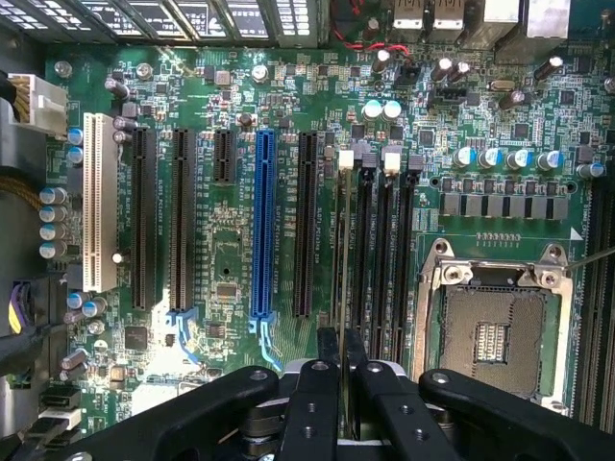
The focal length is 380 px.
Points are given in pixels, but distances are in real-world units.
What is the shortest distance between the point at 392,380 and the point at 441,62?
0.141m

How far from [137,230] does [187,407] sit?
0.118m

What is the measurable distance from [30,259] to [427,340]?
0.196 meters

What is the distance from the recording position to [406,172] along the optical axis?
0.170 metres

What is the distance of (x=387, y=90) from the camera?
0.183 metres

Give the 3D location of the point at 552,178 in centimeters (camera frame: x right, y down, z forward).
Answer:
(11.9, -2.8, 18.2)

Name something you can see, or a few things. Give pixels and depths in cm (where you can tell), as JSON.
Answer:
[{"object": "ram", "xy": [343, 279]}, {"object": "mobo", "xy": [232, 289], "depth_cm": 19.1}, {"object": "white end clip", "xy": [346, 159], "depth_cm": 16.8}, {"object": "CPU socket", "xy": [495, 331], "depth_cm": 18.7}]

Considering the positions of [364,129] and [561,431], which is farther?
[364,129]

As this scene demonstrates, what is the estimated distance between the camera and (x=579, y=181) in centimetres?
18.2

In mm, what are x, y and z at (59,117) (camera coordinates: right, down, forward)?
(-121, -57, 183)

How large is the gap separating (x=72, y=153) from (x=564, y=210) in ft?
0.779

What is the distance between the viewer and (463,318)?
187 millimetres

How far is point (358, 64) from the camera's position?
0.600 ft

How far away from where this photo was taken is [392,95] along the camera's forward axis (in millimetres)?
183

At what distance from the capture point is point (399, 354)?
0.615 ft

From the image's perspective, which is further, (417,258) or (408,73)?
(417,258)

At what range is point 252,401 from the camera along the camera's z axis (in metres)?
0.095
